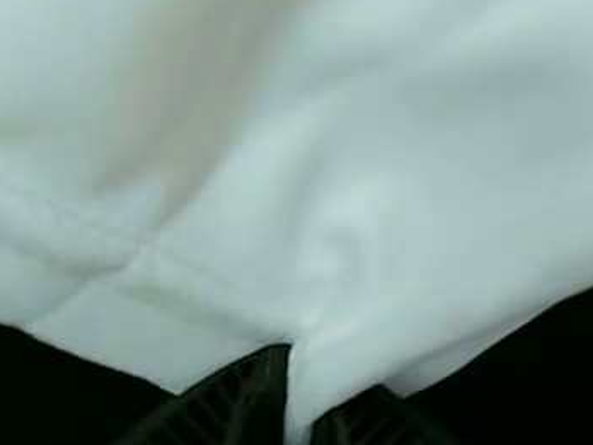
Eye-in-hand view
Prompt: Is the plain white fabric shirt at column 413, row 50 less than 20 cm from the camera? Answer in JSON.
Response: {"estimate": true}

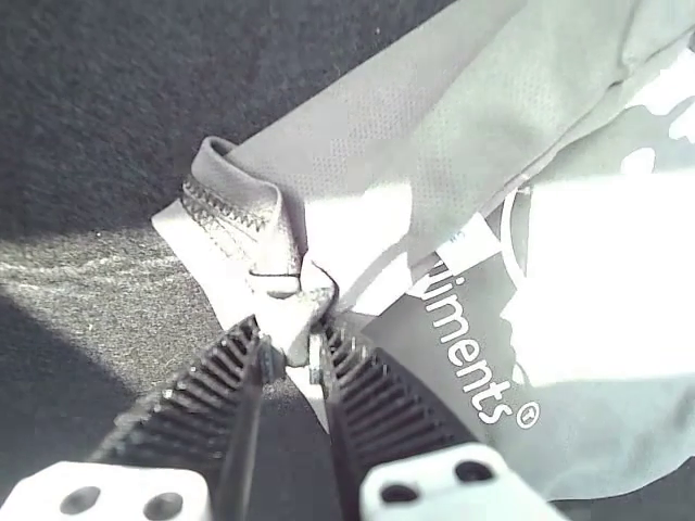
Prompt: Is the point at column 244, row 37 less than 30 cm from the camera? Answer in JSON.
Response: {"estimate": true}

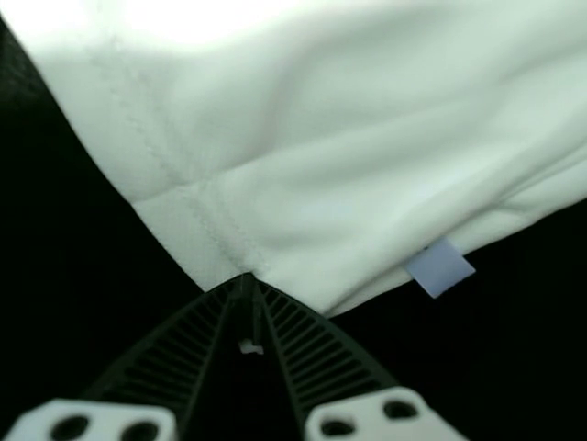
Prompt: Is the white shirt at column 348, row 156 less than 7 cm from the camera? Answer in JSON.
Response: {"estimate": false}

